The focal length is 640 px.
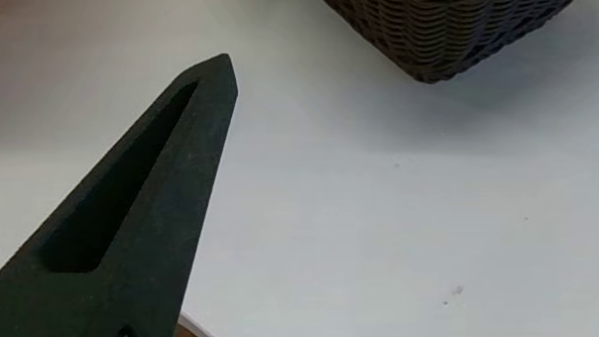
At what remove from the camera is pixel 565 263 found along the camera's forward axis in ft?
0.927

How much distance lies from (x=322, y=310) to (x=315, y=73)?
150 mm

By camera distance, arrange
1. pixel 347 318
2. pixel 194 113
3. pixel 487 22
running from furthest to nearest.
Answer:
pixel 487 22, pixel 347 318, pixel 194 113

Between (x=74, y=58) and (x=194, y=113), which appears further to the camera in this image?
(x=74, y=58)

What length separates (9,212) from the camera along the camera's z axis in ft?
1.098

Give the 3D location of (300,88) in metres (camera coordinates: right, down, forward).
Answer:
(0.002, -0.046, 0.372)

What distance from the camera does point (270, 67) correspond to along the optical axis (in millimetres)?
385

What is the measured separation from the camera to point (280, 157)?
1.116 feet

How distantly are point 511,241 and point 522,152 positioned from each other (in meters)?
0.056

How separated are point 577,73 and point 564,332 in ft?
0.548

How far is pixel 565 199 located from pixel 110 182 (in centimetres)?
26.0

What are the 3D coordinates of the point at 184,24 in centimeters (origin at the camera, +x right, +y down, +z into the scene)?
(-7.1, -9.2, 41.9)

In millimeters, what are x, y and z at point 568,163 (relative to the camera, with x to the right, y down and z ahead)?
(140, -2, 318)

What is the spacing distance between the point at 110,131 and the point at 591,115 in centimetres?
26.3

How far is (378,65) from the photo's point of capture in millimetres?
378

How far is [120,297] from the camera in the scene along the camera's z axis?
8.4cm

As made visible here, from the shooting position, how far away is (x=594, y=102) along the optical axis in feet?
1.121

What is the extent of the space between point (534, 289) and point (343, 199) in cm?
10.0

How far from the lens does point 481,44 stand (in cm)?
35.2

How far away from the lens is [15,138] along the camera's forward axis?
367 mm

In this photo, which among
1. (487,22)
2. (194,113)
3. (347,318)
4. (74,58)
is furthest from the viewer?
(74,58)

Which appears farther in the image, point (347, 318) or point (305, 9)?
point (305, 9)

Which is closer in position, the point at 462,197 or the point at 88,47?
the point at 462,197
